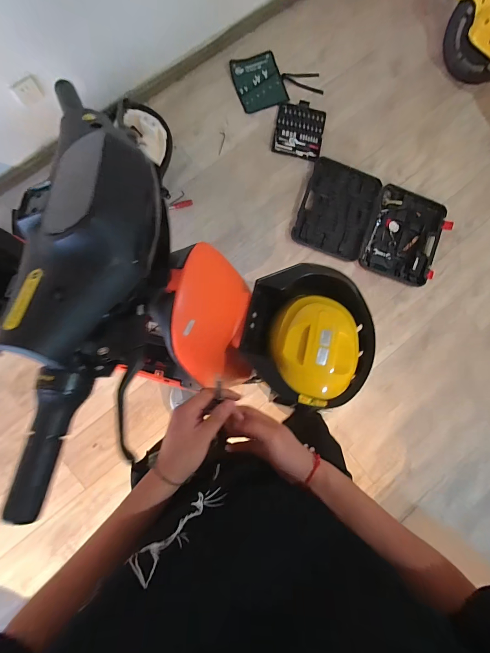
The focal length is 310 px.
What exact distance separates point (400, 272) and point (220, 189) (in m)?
0.908

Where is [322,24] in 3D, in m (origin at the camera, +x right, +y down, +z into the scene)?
(0.346, -1.343, 1.361)

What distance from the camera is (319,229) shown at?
1.395 metres

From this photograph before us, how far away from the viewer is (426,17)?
53.94 inches

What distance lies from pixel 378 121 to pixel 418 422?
4.586 ft

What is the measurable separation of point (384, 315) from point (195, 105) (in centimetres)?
127.7

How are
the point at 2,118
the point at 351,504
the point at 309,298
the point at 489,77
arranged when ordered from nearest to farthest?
1. the point at 351,504
2. the point at 309,298
3. the point at 2,118
4. the point at 489,77

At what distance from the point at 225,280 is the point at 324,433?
46.0 cm

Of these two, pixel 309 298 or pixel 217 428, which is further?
pixel 309 298

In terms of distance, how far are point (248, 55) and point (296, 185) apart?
62.1 cm

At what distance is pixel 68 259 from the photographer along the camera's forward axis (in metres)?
0.301

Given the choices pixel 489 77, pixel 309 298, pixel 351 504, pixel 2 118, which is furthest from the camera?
pixel 489 77

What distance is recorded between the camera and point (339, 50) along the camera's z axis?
1.391 m

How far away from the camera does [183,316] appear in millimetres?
524

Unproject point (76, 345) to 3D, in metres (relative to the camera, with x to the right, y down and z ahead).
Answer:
(-0.175, 0.019, 0.317)

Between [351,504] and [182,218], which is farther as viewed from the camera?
[182,218]

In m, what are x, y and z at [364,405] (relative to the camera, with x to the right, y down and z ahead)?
(0.553, 0.366, 1.419)

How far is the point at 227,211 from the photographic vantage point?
136.4 centimetres

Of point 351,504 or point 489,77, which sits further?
point 489,77

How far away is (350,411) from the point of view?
1.393 m

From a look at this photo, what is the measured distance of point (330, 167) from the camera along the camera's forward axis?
138.8 cm

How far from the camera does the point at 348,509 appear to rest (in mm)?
364

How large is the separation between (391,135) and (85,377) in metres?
1.660
